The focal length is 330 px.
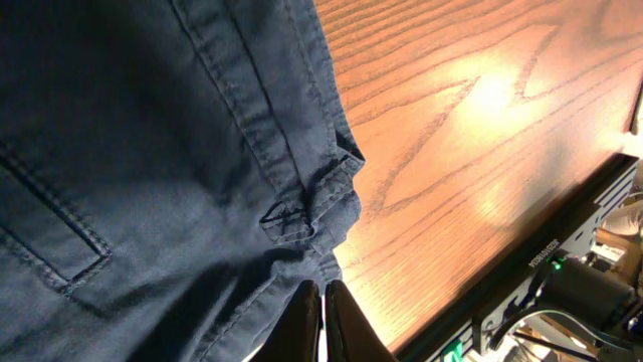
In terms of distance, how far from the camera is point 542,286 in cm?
31.9

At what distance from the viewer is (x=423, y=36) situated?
0.170 m

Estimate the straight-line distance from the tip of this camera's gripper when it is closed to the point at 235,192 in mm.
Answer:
71

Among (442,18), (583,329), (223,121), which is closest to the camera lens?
(223,121)

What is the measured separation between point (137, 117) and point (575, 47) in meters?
0.314

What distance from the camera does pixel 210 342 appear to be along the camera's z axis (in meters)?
0.167

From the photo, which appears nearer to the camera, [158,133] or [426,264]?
[158,133]

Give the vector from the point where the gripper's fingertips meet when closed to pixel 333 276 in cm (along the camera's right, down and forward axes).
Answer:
(0.6, 2.3, 9.9)

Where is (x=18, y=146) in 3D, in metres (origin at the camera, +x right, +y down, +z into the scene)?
(-0.095, -0.011, 0.101)

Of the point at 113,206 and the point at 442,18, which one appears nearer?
the point at 113,206

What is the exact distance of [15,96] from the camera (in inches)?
3.79

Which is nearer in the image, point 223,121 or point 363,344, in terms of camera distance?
point 363,344

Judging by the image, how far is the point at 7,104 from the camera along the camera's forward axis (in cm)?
9.6

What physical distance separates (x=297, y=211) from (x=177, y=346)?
8.6 cm

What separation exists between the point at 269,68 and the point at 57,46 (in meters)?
0.067

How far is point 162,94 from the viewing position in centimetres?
11.6

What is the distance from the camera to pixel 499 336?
31.9 cm

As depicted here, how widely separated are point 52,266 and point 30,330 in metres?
0.027

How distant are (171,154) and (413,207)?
15.4 centimetres

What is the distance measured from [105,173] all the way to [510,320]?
0.365 m

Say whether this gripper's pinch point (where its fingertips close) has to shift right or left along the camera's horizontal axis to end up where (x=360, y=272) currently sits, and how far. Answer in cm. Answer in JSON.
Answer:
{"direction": "right", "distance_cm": 2.5}

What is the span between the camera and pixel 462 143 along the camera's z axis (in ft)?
0.732

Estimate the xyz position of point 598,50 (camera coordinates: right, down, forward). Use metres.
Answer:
(0.238, -0.114, 0.280)

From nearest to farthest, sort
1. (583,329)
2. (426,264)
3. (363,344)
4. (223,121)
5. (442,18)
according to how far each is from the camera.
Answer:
(363,344), (223,121), (442,18), (426,264), (583,329)

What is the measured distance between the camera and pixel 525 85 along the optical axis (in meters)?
0.240

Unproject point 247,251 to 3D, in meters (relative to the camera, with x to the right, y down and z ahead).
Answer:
(-0.038, 0.035, 0.162)

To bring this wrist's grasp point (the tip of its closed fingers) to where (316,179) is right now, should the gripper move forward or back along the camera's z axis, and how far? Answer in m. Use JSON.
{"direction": "forward", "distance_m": 0.064}
